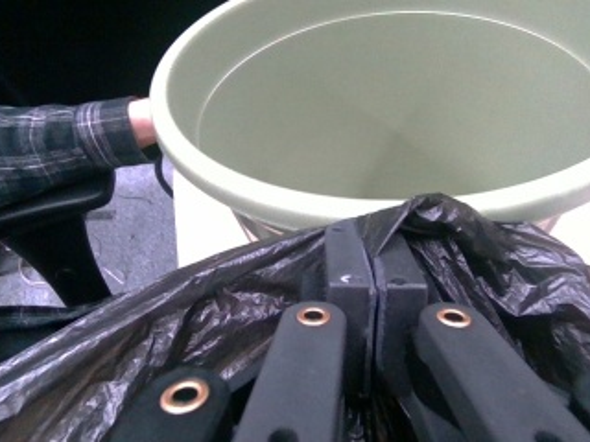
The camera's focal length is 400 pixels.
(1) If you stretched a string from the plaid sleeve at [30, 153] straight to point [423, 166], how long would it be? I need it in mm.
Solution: About 388 mm.
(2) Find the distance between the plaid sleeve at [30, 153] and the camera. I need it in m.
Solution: I'd estimate 0.422 m.
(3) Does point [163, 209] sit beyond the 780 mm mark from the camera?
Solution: Yes
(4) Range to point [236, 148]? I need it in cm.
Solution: About 23.1 cm.
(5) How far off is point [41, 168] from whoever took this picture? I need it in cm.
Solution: That's 43.1 cm.
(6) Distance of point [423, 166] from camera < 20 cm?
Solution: No
